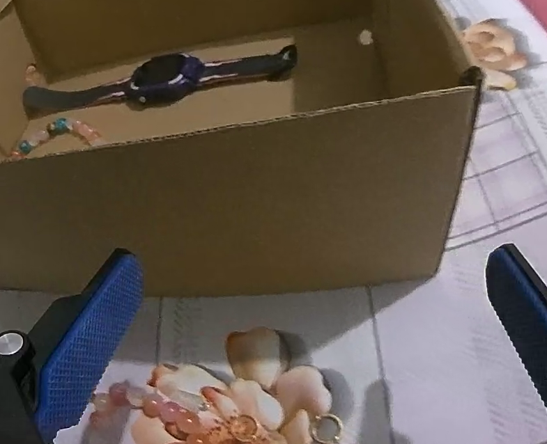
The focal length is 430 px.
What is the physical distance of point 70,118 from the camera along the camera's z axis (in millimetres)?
298

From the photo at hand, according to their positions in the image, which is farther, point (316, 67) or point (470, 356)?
point (316, 67)

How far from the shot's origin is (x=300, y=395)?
0.173 m

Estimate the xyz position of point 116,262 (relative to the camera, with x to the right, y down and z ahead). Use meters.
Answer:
(-0.041, 0.012, 0.107)

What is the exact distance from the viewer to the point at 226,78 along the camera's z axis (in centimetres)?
28.2

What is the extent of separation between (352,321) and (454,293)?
0.152 ft

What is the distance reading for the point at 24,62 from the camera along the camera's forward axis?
31.3cm

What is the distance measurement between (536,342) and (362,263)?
0.092m

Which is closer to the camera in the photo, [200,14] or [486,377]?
[486,377]

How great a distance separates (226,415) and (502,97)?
219mm

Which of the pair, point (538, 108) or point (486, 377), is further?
point (538, 108)

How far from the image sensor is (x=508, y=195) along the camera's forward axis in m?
0.185

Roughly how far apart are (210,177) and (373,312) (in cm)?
10.5

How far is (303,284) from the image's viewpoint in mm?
187

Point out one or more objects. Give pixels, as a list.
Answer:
- pink bead bracelet (152,437)

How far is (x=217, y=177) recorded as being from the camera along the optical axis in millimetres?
118

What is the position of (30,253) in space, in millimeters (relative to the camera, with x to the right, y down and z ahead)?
(-112, 20, 175)

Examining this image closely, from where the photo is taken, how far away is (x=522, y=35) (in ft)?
0.753
